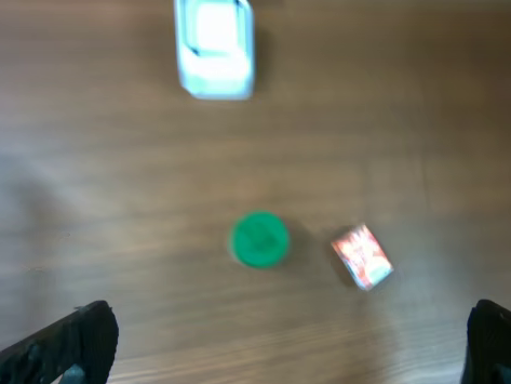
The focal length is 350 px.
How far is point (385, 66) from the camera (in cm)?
59.7
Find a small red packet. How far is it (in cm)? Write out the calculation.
Location: (357, 247)
Opposite edges: (348, 233), (379, 281)
Apparent size = √((379 − 348)² + (281 − 233)²) = 57 px
Real size ≈ 8.0 cm
Distance = focal length × real size ÷ apparent size = 350 × 8.0 ÷ 57 = 49.1 cm
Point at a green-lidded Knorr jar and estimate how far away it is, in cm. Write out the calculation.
Location: (258, 239)
Opposite edges: (229, 239), (288, 239)
Apparent size = 288 − 229 = 59 px
Real size ≈ 6.9 cm
Distance = focal length × real size ÷ apparent size = 350 × 6.9 ÷ 59 = 40.9 cm
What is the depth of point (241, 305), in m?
0.470
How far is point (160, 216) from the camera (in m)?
0.473
